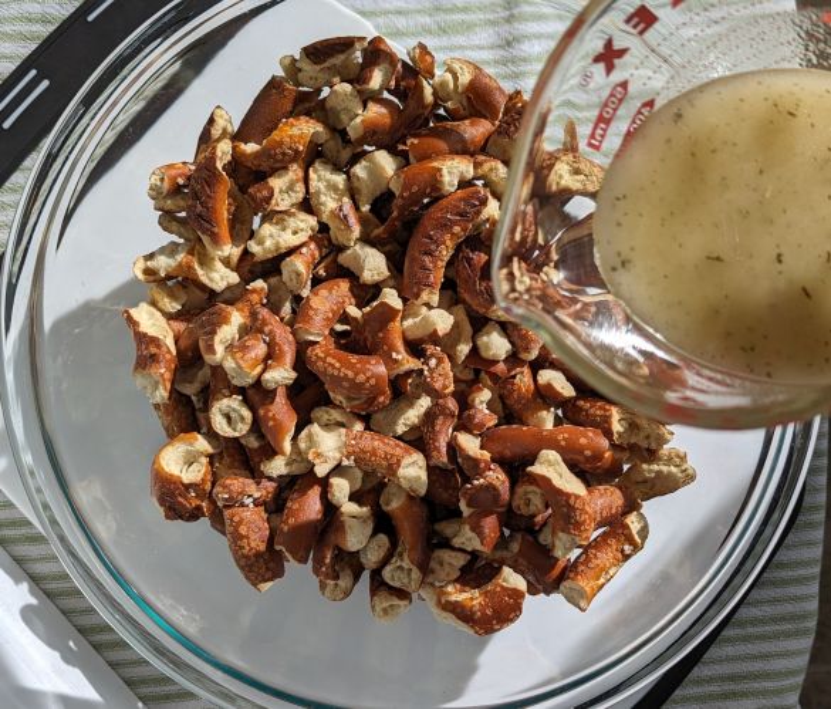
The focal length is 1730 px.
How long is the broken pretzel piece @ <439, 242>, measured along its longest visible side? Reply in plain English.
At full length, the broken pretzel piece @ <439, 242> measures close to 39 mm.
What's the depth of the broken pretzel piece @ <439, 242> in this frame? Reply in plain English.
In camera coordinates, the broken pretzel piece @ <439, 242> has a depth of 529 mm.
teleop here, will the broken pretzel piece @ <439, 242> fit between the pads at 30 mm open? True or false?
true
